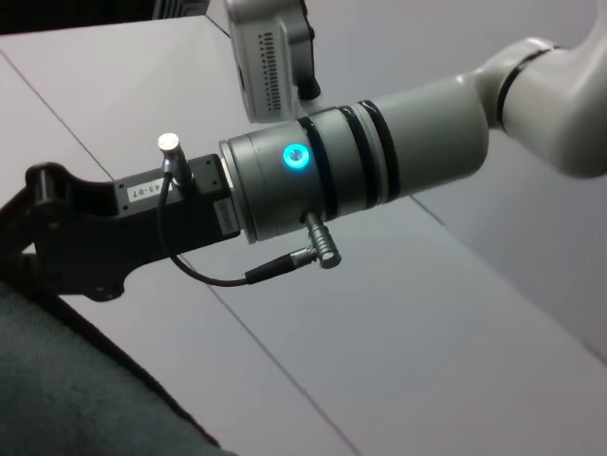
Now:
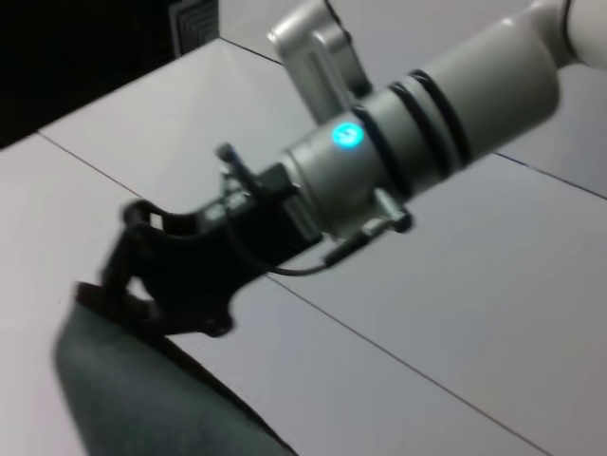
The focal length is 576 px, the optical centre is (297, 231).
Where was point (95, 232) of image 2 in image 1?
[18, 158]
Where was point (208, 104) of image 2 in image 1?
[173, 72]
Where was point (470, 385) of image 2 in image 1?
[338, 411]
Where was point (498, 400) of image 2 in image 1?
[359, 432]
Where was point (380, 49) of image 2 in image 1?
[352, 80]
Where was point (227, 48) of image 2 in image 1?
[209, 27]
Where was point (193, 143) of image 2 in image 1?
[147, 105]
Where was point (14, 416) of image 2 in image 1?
out of view
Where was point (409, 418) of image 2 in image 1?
[273, 426]
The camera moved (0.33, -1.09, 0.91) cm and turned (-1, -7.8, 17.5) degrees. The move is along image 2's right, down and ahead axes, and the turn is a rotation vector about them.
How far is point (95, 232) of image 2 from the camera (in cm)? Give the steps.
Match in image 1: (18, 158)
Lens distortion: small
Without the rotation = (18, 158) rotated by (1, 7.8, -17.5) degrees = (98, 223)
Disparity in y = 223 − 232 = -9 px, too small to triangulate
Estimated depth ≈ 69.3 cm
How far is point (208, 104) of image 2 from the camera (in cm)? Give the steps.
Match in image 1: (173, 72)
Lens distortion: small
Without the rotation = (173, 72) rotated by (1, 7.8, -17.5) degrees = (209, 97)
Disparity in y = 97 − 104 = -7 px, too small to triangulate
Estimated depth ≈ 88.5 cm
